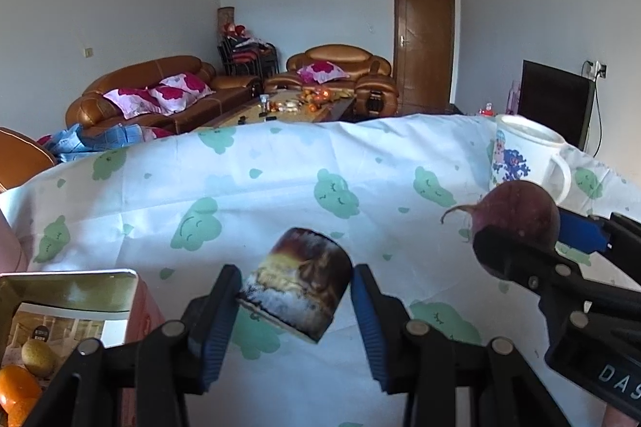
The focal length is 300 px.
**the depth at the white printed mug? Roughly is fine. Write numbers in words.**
Two hundred forty-eight millimetres

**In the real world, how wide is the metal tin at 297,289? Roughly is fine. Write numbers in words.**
Thirty-one millimetres

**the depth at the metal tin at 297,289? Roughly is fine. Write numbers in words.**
Ninety-four millimetres

